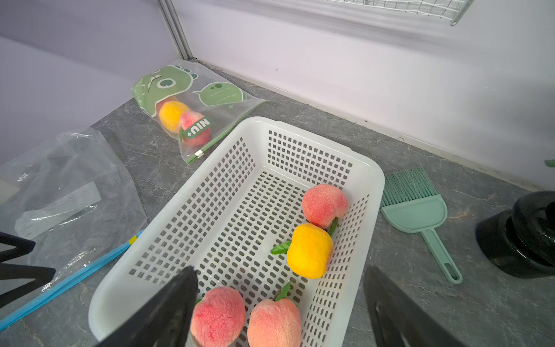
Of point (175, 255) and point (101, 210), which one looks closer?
point (175, 255)

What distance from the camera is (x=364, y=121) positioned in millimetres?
507

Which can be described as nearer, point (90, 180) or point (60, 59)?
point (90, 180)

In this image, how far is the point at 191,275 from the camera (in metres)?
0.094

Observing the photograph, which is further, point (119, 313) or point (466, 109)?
point (466, 109)

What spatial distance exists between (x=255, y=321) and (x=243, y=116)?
1.310 feet

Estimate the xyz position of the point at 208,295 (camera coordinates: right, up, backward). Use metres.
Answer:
(-0.092, -0.155, -0.254)

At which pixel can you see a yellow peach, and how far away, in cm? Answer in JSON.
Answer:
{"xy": [309, 251], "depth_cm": 27.3}

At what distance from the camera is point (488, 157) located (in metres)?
0.400

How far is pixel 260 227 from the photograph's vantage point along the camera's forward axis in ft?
1.185

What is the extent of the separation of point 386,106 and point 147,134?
60.7 centimetres

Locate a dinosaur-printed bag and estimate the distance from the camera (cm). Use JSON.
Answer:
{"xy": [222, 95], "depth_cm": 52.4}

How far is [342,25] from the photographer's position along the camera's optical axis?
1.325 feet

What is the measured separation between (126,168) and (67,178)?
0.134m

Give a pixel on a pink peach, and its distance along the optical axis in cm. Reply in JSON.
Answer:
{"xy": [324, 204], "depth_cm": 30.9}

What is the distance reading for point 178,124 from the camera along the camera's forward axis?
0.449m

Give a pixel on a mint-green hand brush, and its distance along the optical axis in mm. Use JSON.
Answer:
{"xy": [414, 210], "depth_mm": 364}

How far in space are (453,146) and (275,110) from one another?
42.2 centimetres

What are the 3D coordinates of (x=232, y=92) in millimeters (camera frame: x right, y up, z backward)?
(-130, 198, -541)

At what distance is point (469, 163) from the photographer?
427mm

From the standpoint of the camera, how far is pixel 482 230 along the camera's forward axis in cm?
33.2
